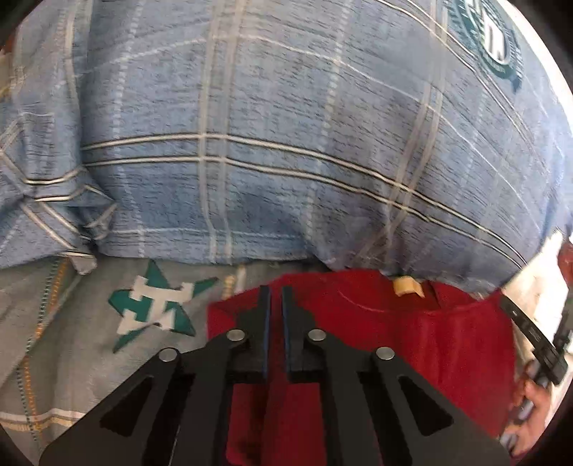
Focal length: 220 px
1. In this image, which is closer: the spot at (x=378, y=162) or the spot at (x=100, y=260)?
Should be the spot at (x=378, y=162).
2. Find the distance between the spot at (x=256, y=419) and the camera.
9.1 centimeters or so.
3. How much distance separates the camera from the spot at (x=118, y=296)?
15.4 centimeters, roughly.
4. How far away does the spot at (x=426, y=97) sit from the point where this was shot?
Approximately 11.4 centimeters.
